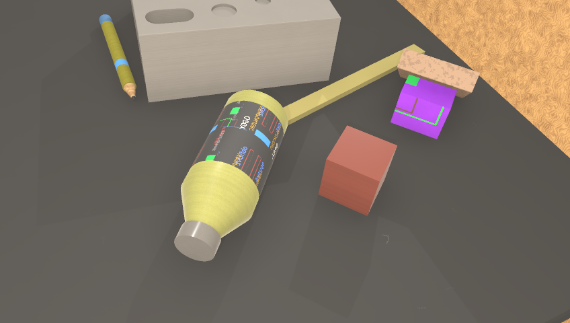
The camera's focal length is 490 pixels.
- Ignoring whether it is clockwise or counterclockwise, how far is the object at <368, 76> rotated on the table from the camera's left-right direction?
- 40 deg
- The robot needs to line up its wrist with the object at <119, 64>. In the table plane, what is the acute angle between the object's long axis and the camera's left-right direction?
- 66 deg
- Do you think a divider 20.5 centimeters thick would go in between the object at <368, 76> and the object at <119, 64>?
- No
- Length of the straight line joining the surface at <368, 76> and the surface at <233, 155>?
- 22.6 centimeters
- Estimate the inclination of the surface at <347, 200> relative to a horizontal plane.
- 90 deg
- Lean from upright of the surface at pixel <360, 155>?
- 90 deg
